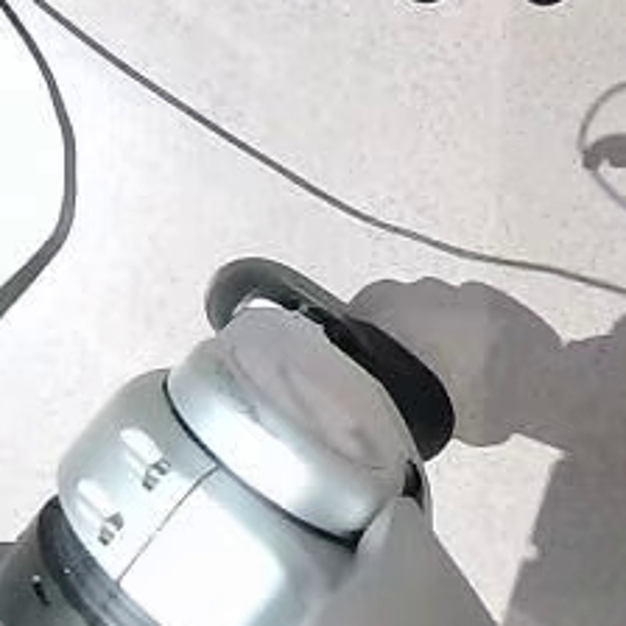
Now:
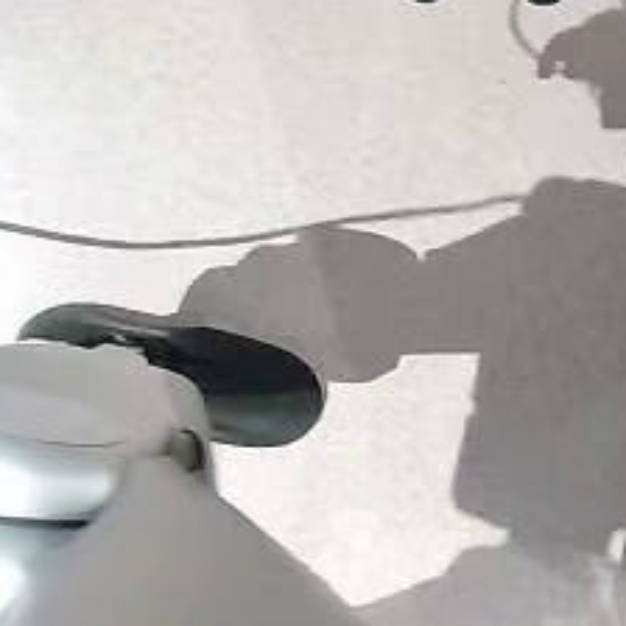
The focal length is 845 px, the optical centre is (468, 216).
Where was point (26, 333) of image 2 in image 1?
[225, 273]
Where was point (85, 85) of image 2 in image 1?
[356, 74]
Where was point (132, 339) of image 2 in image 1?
[314, 312]
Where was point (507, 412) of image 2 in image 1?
[613, 515]
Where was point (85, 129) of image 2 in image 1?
[341, 113]
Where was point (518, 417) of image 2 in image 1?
[622, 525]
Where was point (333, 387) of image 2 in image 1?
[462, 425]
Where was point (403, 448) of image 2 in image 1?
[505, 510]
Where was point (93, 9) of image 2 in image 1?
[388, 12]
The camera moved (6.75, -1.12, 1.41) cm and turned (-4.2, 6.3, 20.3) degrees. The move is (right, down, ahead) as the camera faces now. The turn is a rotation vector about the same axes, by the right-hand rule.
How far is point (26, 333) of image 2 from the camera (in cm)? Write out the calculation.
Same point in image 1: (225, 273)
Lens distortion: too large to triangulate
Depth by eye ≈ 51.6 cm
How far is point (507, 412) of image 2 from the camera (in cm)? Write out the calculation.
Same point in image 1: (613, 515)
Lens distortion: small
Without the rotation = (613, 515) rotated by (4.2, -6.3, -20.3) degrees = (599, 394)
Parallax in x = 599 - 507 = 92 px
Pixels from centre = 599 - 468 = 131 px
Depth = (focal length * move right - pixels from centre * move ahead) / parallax = (845 * 6.75 - 131 * 1.41) / 92 = (5703.75 - 184.71) / 92 = 5519.04 / 92 = 60.0 cm
